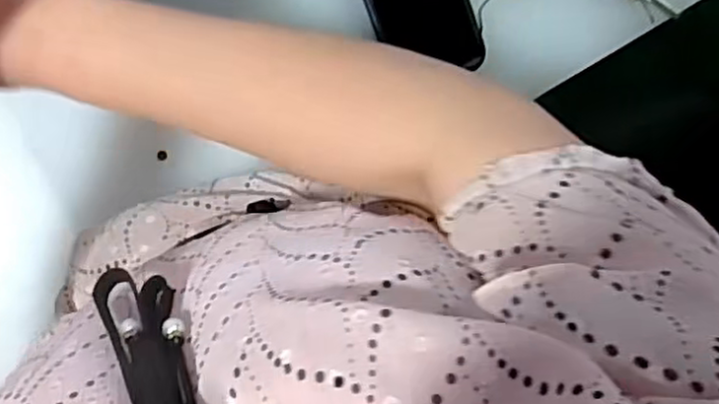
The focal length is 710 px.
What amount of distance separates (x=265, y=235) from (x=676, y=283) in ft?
0.548

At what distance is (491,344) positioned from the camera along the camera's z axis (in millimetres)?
217

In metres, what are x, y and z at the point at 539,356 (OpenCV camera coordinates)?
(0.051, 0.044, 0.213)

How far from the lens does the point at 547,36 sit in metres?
0.616

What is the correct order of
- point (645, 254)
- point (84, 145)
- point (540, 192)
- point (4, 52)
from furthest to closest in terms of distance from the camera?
point (84, 145)
point (4, 52)
point (540, 192)
point (645, 254)

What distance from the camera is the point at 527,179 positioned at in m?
0.277

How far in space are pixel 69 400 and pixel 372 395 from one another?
12.1cm

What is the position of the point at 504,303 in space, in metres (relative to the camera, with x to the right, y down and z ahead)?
(0.043, 0.031, 0.224)

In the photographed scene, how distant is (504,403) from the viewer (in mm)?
212

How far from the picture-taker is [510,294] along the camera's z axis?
8.78 inches

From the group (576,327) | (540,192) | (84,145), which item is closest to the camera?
(576,327)

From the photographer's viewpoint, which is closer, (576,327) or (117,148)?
(576,327)

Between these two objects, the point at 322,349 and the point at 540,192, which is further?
the point at 540,192

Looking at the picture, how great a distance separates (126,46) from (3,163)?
266mm

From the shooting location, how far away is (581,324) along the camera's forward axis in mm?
214

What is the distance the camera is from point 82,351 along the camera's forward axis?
28.7 cm

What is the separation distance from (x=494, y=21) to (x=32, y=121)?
1.236 ft

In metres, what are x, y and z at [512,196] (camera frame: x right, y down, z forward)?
(0.056, -0.002, 0.274)

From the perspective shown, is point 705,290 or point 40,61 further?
point 40,61

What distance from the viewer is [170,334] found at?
0.913ft

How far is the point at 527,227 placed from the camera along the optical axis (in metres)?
0.263

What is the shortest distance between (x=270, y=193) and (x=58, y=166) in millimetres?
204

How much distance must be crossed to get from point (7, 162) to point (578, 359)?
46.1 cm
